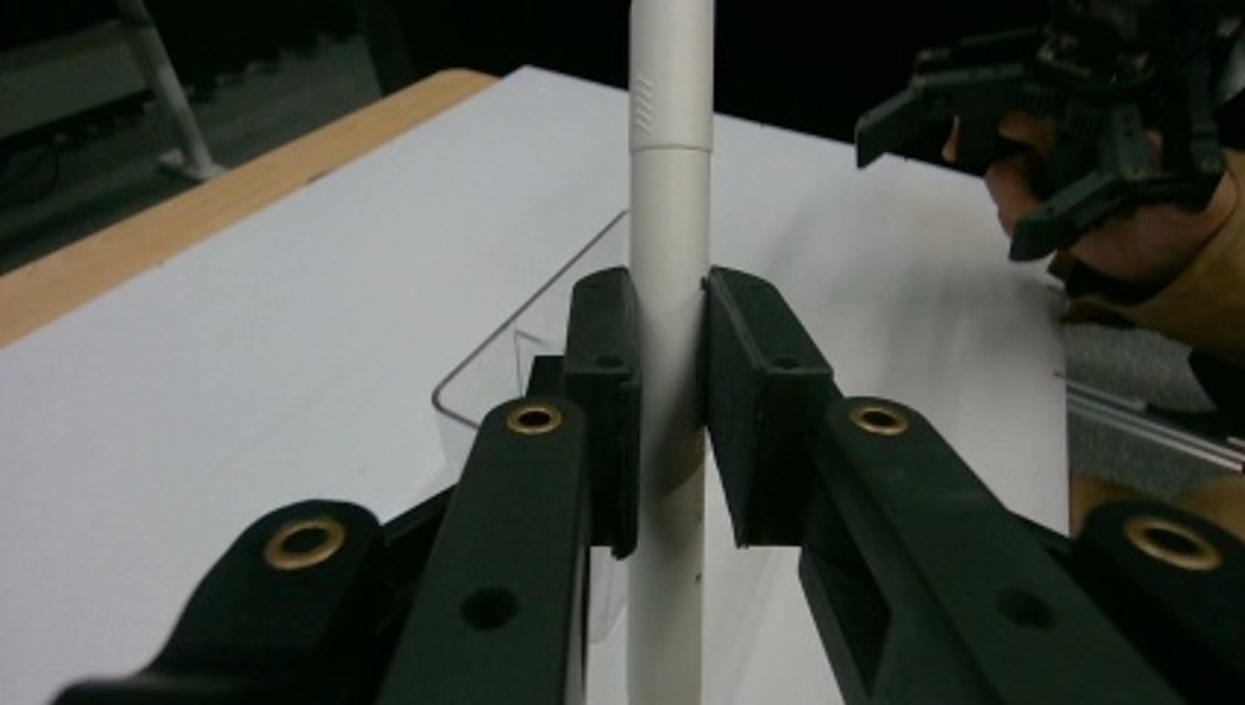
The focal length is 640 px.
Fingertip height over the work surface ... 0.16 m
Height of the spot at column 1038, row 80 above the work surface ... 0.14 m
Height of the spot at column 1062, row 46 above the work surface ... 0.15 m
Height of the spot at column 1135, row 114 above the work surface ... 0.14 m
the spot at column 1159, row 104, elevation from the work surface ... 0.14 m
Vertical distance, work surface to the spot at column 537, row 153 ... 0.00 m
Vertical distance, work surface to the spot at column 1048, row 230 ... 0.12 m
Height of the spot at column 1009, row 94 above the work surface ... 0.13 m
